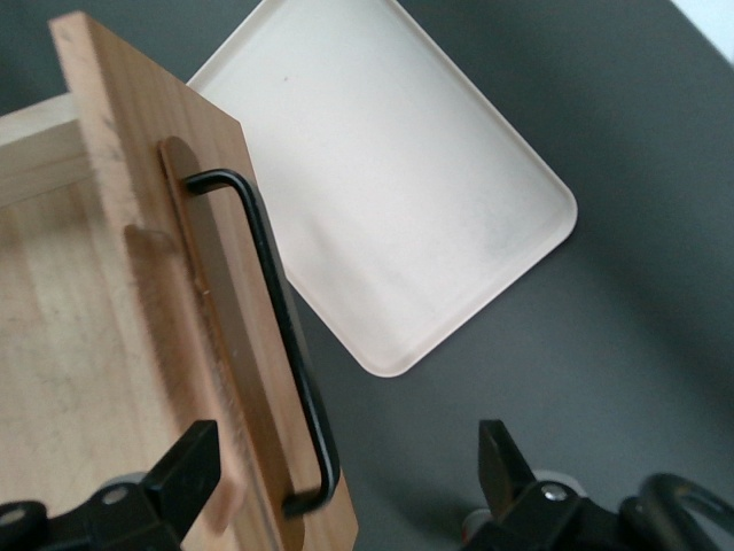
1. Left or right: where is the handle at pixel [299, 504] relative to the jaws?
left
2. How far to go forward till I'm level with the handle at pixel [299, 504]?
about 1.6 inches
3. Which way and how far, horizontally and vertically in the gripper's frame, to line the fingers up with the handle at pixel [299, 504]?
0.9 inches to the left; 2.3 inches down
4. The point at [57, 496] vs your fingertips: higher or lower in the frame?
lower
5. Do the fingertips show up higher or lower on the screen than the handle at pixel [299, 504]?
higher
